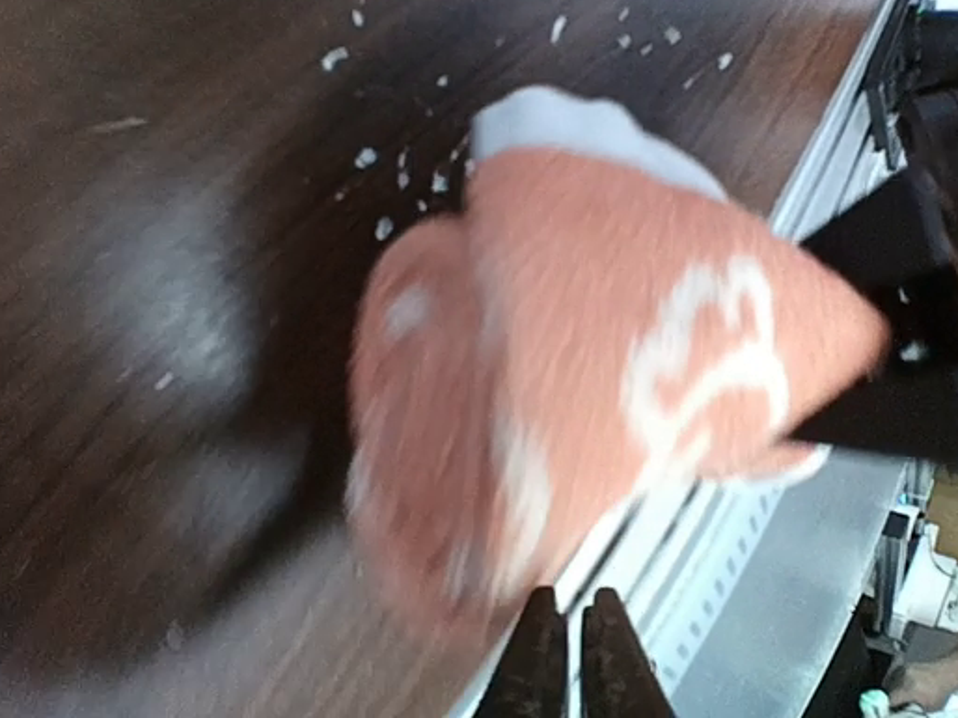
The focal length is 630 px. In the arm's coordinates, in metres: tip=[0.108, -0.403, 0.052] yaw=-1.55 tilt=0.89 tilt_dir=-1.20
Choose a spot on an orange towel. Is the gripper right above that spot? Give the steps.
Orange towel: at (576, 344)
Going straight down, the gripper lands at: (411, 518)
Gap right in the image ≈ -0.009 m (as if seen from straight overhead; perspective puts the point's pixel right of the landing spot)
Gap up in the image ≈ 0.048 m
Image right, in the arm's axes = (cos(yaw), sin(yaw)) = (cos(-1.55), sin(-1.55)) = (0.021, -1.000)
Image up, in the arm's axes = (-sin(yaw), cos(yaw)) = (1.000, 0.021)
Move = gap right * image right + gap up * image up = -0.009 * (0.021, -1.000) + 0.048 * (1.000, 0.021) = (0.048, 0.010) m
New position = tip + move = (0.108, -0.403) + (0.048, 0.010) = (0.156, -0.393) m
Distance to move = sqrt(0.048^2 + 0.010^2) = 0.049 m
Lined up (within 0.02 m)? 0.049 >= 0.02, so no
